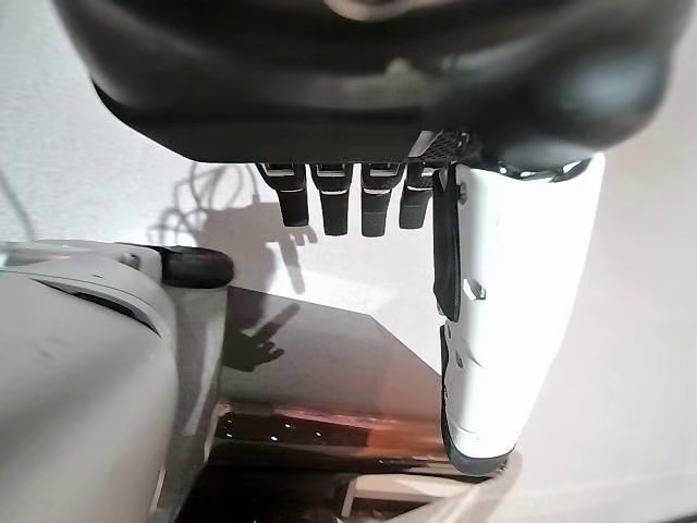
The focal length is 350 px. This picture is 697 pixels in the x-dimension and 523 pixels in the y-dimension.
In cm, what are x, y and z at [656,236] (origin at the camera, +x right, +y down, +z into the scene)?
(85.8, -5.8, 102.8)

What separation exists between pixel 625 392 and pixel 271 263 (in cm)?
98.1

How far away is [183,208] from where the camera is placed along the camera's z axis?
579 millimetres

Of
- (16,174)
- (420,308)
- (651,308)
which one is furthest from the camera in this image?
(651,308)

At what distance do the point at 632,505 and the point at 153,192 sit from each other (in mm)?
1330

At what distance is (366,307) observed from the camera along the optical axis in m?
0.690

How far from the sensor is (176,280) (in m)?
0.556

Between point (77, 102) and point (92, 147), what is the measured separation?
6.8 cm

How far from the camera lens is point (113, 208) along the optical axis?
0.539m

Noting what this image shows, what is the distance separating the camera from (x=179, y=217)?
0.576 meters

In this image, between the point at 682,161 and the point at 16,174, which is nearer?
the point at 16,174

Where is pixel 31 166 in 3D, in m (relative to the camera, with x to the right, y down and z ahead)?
(-0.461, -0.128, 0.494)

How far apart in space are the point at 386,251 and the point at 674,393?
991 mm

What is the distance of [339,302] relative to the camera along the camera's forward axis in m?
0.671

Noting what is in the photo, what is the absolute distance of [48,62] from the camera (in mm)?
509

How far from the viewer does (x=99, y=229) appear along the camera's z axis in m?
0.528

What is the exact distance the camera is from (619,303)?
37.62 inches

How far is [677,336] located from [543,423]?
1.855 feet

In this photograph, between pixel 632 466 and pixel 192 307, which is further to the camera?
pixel 632 466

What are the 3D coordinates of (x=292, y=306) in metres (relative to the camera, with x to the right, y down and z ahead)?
(-0.121, 0.089, 0.637)

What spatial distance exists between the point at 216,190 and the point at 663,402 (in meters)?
1.280

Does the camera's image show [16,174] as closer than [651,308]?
Yes

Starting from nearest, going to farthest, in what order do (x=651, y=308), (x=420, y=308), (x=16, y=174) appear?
(x=16, y=174)
(x=420, y=308)
(x=651, y=308)
